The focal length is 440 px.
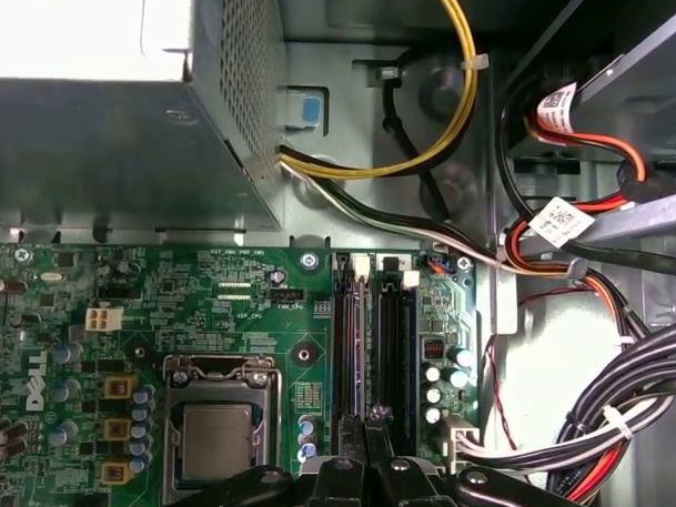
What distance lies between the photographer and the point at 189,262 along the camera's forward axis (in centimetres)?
20.6

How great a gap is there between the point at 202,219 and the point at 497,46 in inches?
6.72

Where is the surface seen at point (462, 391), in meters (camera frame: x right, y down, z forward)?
(0.056, 0.062, 0.196)

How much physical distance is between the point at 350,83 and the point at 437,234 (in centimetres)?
9.2

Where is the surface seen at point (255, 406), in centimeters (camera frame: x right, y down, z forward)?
(-3.7, 6.9, 19.5)

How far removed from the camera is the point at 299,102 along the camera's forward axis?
0.226 m

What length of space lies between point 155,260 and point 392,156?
0.412 feet

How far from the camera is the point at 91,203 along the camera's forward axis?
0.156 metres

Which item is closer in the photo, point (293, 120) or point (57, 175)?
point (57, 175)

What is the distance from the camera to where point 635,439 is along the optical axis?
8.66 inches

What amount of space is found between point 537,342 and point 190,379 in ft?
0.559

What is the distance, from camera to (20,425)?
0.636 feet

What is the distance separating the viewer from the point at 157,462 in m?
0.192

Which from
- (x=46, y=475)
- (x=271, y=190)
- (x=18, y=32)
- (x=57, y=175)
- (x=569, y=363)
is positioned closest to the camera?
(x=18, y=32)

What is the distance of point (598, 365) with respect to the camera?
0.222 meters

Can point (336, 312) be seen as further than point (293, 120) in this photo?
No

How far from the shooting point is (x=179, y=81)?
67 mm

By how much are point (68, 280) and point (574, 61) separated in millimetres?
230

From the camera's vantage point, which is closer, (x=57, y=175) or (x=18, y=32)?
(x=18, y=32)

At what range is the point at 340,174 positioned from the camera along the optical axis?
0.186 metres

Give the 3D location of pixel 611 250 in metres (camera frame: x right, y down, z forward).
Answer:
(0.090, -0.001, 0.144)

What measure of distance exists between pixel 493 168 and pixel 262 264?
0.124 metres

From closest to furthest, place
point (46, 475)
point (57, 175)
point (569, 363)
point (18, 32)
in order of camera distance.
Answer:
point (18, 32), point (57, 175), point (46, 475), point (569, 363)
